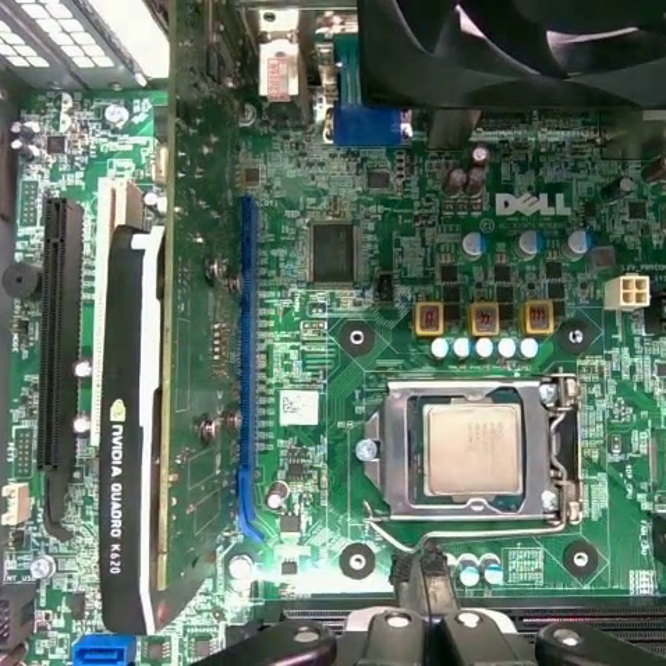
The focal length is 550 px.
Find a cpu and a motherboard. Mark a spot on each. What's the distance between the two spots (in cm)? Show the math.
Cpu: pixel (475, 454), depth ≈ 18.1 cm
Motherboard: pixel (388, 179), depth ≈ 19.1 cm
Offset across the image ≈ 9.8 cm
Depth offset = 19.1 − 18.1 = 1.0 cm
Distance = √(offset across the image² + depth offset²) = √(9.8² + 1.0²) = 9.9 cm
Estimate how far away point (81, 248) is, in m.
0.187
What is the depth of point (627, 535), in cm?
18.6
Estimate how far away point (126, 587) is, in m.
0.116
